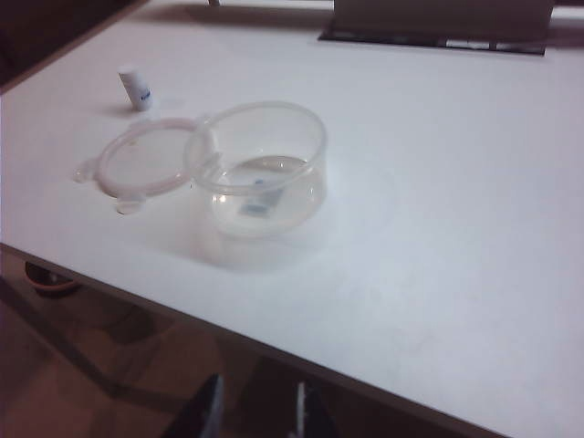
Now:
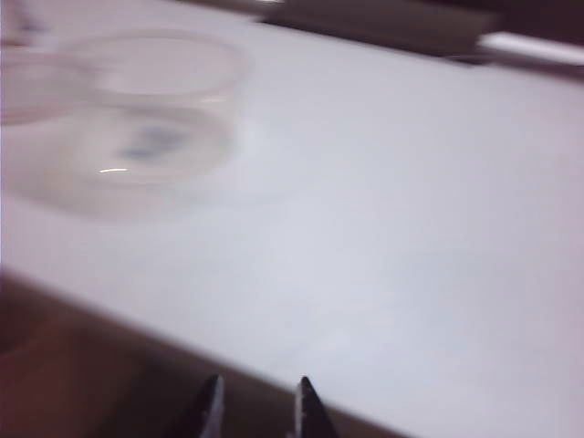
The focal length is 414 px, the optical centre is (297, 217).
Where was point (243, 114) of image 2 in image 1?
[327, 154]
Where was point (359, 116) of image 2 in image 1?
[428, 139]
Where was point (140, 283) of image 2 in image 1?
[280, 322]
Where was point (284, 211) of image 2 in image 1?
[374, 249]
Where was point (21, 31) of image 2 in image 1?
[141, 100]
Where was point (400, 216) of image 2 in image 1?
[471, 244]
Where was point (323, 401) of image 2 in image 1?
[421, 406]
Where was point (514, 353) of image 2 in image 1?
[568, 362]
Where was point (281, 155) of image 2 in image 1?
[365, 193]
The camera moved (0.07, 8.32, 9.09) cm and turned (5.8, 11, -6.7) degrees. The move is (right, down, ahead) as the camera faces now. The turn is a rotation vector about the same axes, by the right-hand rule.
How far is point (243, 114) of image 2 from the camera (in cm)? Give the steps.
In image 1: (327, 154)
Lens distortion: small
Corrected for the turn = (327, 154) rotated by (-5.8, -11, 6.7) degrees = (252, 196)
Disparity in y = 196 - 114 = 82 px
Pixels from centre = 196 - 217 = -21 px
Depth = (focal length * move down - pixels from centre * move ahead) / disparity = (414 * 8.32 - (-21) * 9.09) / 82 = (3444.48 - (-190.89)) / 82 = 3635.37 / 82 = 44.3 cm
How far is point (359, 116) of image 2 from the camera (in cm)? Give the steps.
In image 1: (428, 139)
Lens distortion: small
Corrected for the turn = (428, 139) rotated by (-5.8, -11, 6.7) degrees = (349, 194)
Disparity in y = 194 - 116 = 78 px
Pixels from centre = 194 - 217 = -23 px
Depth = (focal length * move down - pixels from centre * move ahead) / disparity = (414 * 8.32 - (-23) * 9.09) / 78 = (3444.48 - (-209.07)) / 78 = 3653.55 / 78 = 46.8 cm
